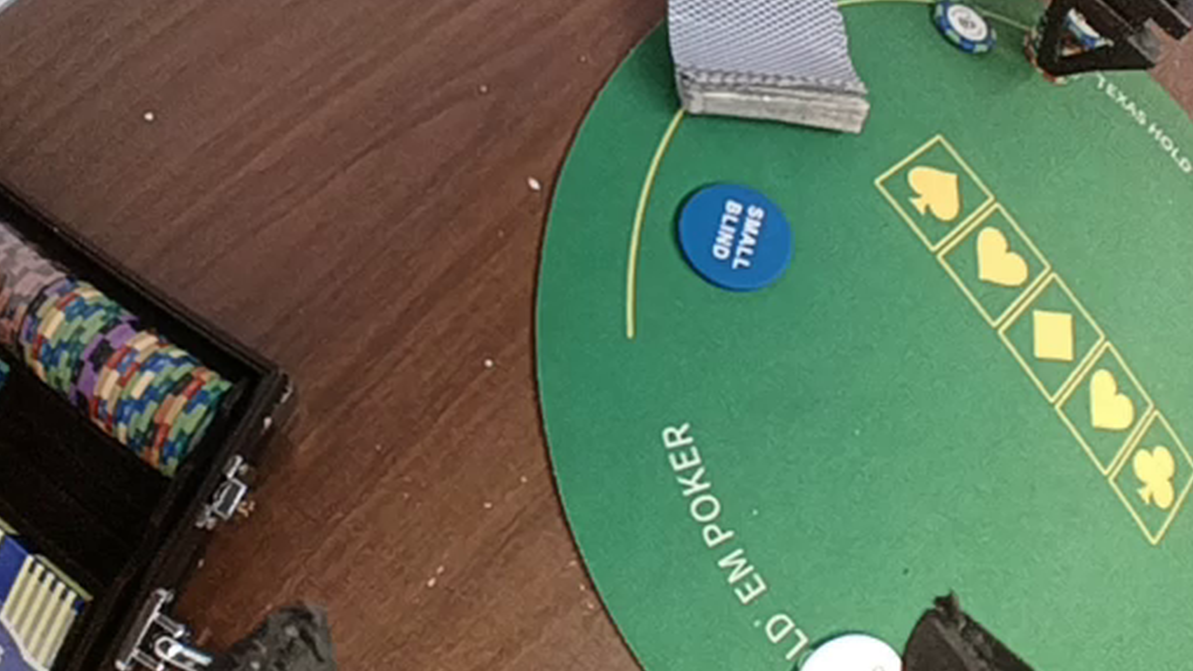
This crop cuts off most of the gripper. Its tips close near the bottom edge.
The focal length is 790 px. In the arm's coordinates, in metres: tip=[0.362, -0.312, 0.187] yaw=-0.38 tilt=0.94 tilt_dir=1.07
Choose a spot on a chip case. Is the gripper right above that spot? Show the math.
Chip case: at (76, 489)
Going straight down, the gripper lands at: (543, 650)
Gap right in the image ≈ -0.172 m
Gap up in the image ≈ 0.037 m
Image right, in the arm's axes = (cos(yaw), sin(yaw)) = (cos(-0.38), sin(-0.38)) = (0.929, -0.371)
Image up, in the arm's axes = (-sin(yaw), cos(yaw)) = (0.371, 0.929)
Move = gap right × image right + gap up × image up = -0.172 × (0.929, -0.371) + 0.037 × (0.371, 0.929) = (-0.146, 0.098) m
Goal = tip + move = (0.362, -0.312) + (-0.146, 0.098) = (0.216, -0.214) m
Length of the move = √((-0.146)² + 0.098²) = 0.176 m
Lined up (within 0.02 m)? 0.176 ≥ 0.02, so no
